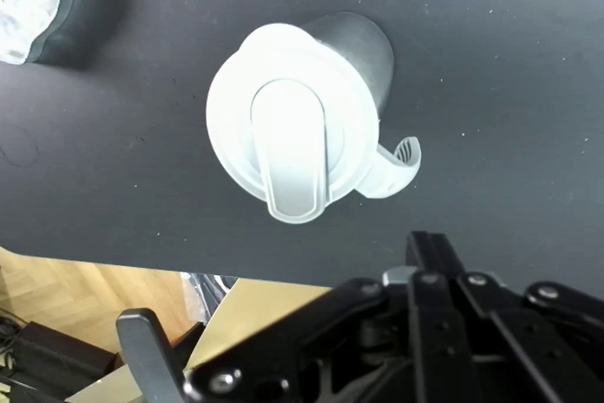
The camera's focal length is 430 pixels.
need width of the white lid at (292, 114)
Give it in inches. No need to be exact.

Approximately 3 inches

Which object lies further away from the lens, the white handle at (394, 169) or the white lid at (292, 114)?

The white handle

